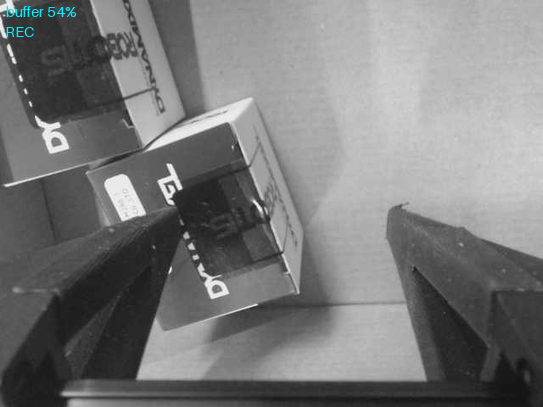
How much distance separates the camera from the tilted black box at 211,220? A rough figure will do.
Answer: About 7 inches.
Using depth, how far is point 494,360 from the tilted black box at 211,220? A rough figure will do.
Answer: About 4 inches.
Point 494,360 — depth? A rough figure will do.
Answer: About 4 inches.
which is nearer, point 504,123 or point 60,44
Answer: Point 60,44.
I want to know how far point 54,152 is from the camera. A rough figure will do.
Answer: About 7 inches.
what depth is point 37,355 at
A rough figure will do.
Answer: About 3 inches.
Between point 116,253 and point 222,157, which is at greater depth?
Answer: Point 222,157.
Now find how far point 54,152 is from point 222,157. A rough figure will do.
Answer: About 2 inches.
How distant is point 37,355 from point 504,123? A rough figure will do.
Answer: About 7 inches.
